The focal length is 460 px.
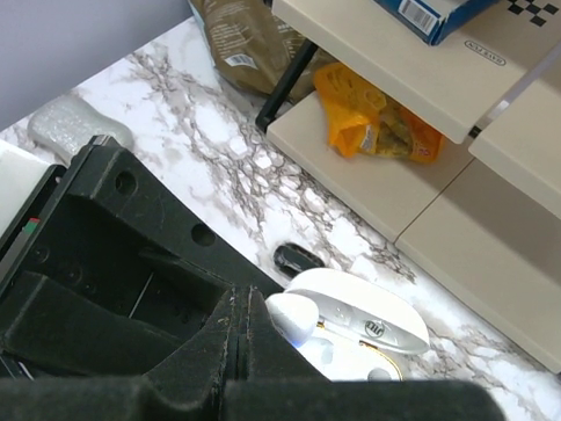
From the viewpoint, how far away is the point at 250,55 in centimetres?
69.0

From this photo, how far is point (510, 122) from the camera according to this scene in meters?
0.394

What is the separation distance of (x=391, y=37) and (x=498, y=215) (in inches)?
11.32

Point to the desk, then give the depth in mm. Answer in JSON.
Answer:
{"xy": [180, 110], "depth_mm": 675}

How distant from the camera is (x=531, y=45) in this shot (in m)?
0.443

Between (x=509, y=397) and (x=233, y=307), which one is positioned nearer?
(x=233, y=307)

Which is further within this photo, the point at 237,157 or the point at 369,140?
the point at 237,157

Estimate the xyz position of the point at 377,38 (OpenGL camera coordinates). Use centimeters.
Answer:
(8.9, 15.8, -43.3)

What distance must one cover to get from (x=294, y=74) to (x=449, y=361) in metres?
0.410

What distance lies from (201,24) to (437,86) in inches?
18.50

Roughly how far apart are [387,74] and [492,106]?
0.306ft

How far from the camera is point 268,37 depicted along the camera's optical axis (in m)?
0.703

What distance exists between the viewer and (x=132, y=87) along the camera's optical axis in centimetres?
69.2

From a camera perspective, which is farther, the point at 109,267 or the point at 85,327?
the point at 109,267

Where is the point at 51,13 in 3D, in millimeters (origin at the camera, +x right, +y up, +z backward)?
(-317, 273, -630)

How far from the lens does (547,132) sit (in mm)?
392

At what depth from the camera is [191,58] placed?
72.5 centimetres

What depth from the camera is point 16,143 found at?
634 mm
